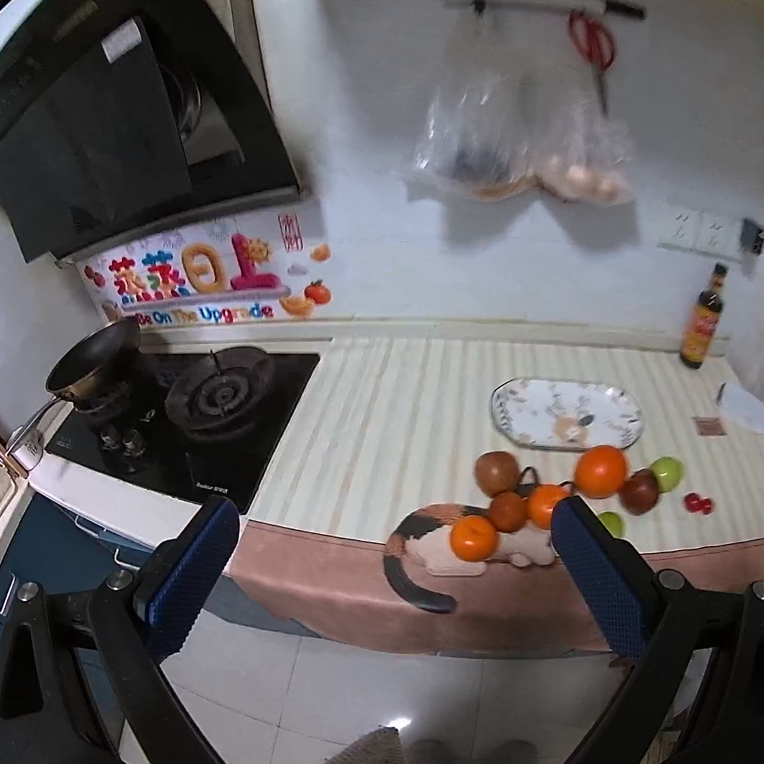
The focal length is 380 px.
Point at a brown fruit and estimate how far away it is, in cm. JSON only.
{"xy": [495, 470], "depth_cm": 49.9}
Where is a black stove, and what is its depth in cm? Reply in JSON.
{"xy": [191, 426], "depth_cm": 65.2}
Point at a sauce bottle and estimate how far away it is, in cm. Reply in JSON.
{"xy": [706, 313], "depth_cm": 56.9}
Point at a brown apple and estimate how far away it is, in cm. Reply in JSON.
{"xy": [640, 493], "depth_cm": 43.2}
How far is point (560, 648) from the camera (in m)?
0.43
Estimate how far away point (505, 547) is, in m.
0.46
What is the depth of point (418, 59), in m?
0.44
